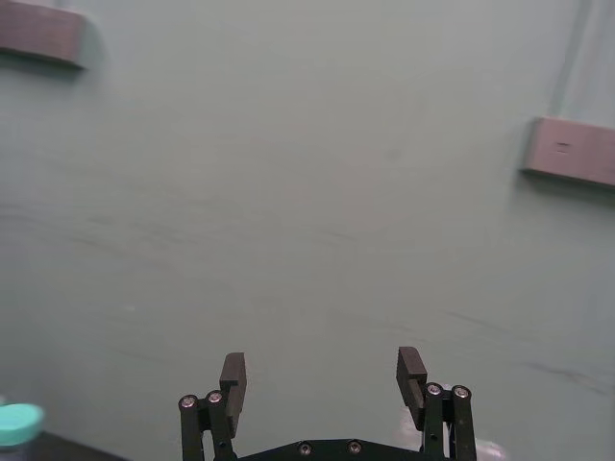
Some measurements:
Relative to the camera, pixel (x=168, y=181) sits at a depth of 69.9 cm.
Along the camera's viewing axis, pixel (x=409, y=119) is 62.6 cm out.
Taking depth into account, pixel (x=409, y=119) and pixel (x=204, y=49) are 38.8 cm apart.
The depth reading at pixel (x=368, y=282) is 63.2 cm.
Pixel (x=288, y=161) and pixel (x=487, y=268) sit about 37.2 cm from each other.
